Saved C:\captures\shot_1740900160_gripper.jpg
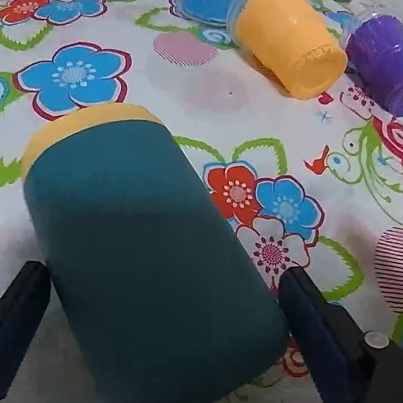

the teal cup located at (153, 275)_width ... 0.059 metres
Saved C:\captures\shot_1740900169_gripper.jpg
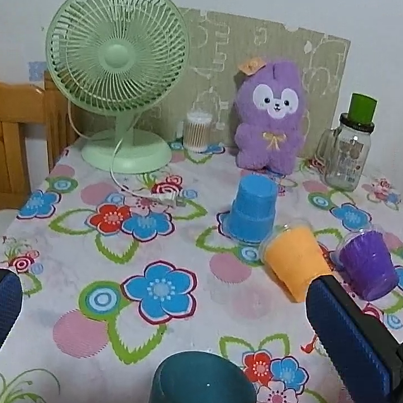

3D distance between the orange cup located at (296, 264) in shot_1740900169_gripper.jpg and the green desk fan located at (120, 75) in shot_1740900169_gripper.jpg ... 0.350 metres
